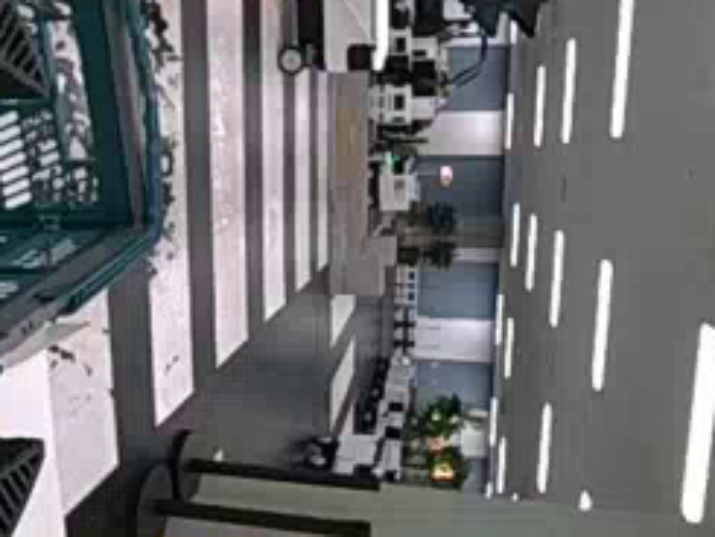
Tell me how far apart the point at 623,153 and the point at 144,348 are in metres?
4.873

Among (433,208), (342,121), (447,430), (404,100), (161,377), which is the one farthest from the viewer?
(433,208)

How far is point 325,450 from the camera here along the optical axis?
5935 millimetres

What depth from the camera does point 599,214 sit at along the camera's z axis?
21.625 feet

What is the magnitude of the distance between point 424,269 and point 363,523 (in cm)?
1183.5

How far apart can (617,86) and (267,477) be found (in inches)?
197.73

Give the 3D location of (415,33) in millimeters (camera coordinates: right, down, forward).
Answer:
(817, -3403, 9311)

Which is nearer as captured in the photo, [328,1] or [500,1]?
[328,1]

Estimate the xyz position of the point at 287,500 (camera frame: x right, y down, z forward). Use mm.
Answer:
(-339, 1113, 3008)

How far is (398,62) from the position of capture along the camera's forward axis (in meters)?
8.774

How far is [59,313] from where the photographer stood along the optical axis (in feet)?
1.024

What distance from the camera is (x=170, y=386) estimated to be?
2629 millimetres

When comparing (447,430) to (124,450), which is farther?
(447,430)

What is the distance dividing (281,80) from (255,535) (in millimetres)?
2976

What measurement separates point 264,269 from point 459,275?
10279mm

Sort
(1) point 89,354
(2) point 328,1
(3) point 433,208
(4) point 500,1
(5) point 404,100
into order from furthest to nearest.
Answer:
(3) point 433,208 > (5) point 404,100 > (4) point 500,1 > (2) point 328,1 > (1) point 89,354

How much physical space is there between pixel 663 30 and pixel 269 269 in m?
3.427

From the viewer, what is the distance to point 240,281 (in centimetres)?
357.5

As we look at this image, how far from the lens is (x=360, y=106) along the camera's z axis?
301.25 inches

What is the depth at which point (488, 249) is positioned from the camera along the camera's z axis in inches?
538.71

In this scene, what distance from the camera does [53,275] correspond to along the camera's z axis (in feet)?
1.093

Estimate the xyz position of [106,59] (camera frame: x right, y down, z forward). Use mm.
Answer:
(-156, -131, 378)
